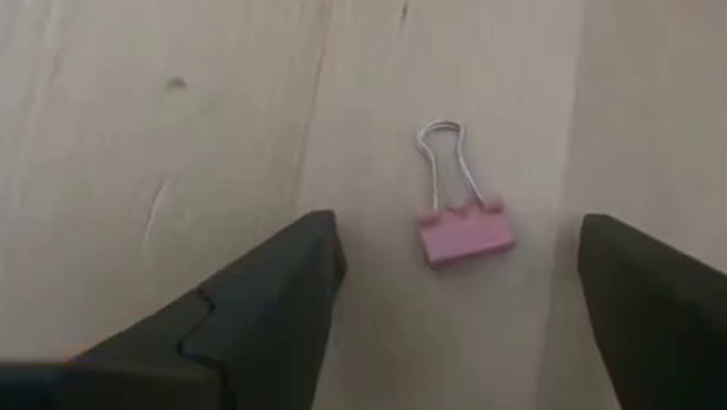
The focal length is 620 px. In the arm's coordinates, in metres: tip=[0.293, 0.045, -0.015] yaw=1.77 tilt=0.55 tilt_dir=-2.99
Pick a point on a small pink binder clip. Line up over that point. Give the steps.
Small pink binder clip: pixel (462, 225)
Spot straight below the gripper: (458, 257)
Offset right in the picture ~ 0.000 m
Offset up in the picture ~ 0.005 m
Picture right, in the arm's axes = (cos(yaw), sin(yaw)) = (cos(1.77), sin(1.77)) = (-0.198, 0.980)
Picture up, in the arm's axes = (-sin(yaw), cos(yaw)) = (-0.980, -0.198)
Move = offset right * picture right + offset up * picture up = 0.000 * (-0.198, 0.980) + 0.005 * (-0.980, -0.198) = (-0.005, -0.001) m
New position = tip + move = (0.293, 0.045) + (-0.005, -0.001) = (0.288, 0.044) m
Distance to move = sqrt((-0.005)**2 + (-0.001)**2) = 0.005 m
Already lined up (within 0.02 m)? 0.005 < 0.02, so yes
